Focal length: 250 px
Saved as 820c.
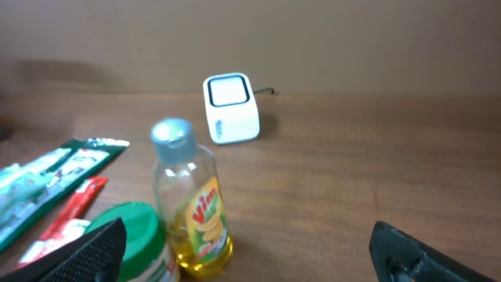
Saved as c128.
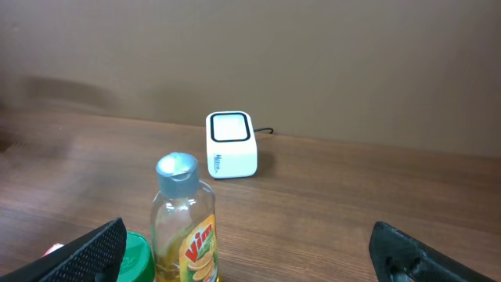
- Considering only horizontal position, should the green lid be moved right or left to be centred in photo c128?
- right
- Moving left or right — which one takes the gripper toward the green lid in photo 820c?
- left
